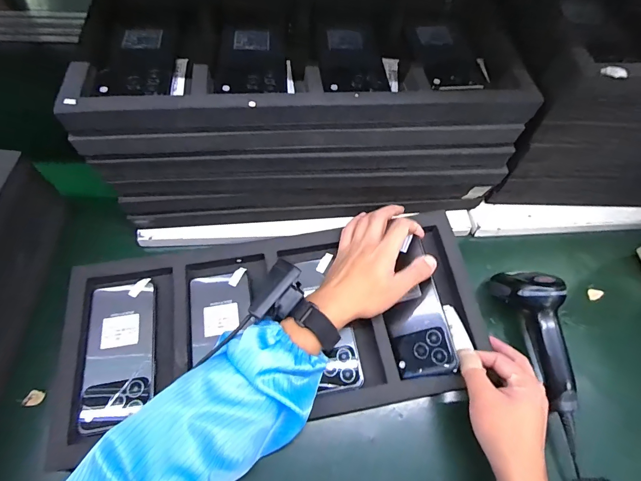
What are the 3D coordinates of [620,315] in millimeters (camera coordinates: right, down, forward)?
(430, 108, 519)

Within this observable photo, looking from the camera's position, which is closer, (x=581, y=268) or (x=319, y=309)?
(x=319, y=309)

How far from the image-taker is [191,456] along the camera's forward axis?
0.300 meters

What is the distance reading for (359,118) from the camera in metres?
0.373

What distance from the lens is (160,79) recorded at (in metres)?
0.383

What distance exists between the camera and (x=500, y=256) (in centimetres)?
55.3

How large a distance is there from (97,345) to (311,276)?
10.43 inches

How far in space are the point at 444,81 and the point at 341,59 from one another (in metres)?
0.118

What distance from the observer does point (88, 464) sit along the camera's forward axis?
292mm

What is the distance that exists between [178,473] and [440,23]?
22.27 inches

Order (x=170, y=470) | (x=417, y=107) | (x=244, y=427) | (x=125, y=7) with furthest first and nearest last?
(x=125, y=7), (x=417, y=107), (x=244, y=427), (x=170, y=470)

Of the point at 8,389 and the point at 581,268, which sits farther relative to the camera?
the point at 581,268

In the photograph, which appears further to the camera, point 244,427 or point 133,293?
point 133,293

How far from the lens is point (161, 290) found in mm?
460

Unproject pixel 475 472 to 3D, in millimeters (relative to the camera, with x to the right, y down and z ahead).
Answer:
(171, 256, 399)

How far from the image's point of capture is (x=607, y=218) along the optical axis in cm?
56.5

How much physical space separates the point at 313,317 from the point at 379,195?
0.193 meters

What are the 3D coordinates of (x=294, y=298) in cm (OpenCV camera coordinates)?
(-2.8, 6.1, 37.8)

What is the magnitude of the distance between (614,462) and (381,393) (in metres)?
0.316

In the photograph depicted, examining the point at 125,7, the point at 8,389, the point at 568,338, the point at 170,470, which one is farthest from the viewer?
the point at 568,338

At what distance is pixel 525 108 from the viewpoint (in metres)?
0.390

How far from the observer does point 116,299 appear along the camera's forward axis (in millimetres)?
449

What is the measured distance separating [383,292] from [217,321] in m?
0.203
